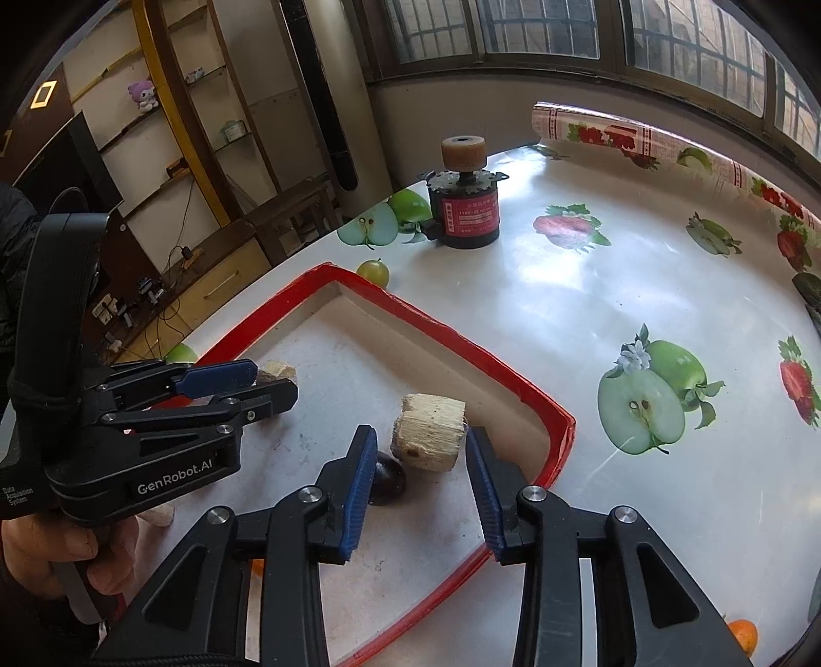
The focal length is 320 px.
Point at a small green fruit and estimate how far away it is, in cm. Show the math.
Position in the image: (374, 271)
Opposite edges: (362, 262), (389, 279)
Span in the image = √((389 - 362)² + (279 - 262)²) = 32 px
Real span ≈ 2.4 cm
Depth = focal length · real span / span in the image = 320 · 2.4 / 32 = 24.0 cm
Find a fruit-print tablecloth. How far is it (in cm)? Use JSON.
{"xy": [564, 318], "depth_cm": 19.2}
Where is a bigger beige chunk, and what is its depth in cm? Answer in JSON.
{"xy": [430, 438], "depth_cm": 12.4}
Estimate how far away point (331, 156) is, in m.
1.50
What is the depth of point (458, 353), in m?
0.17
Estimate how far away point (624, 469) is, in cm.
12.7
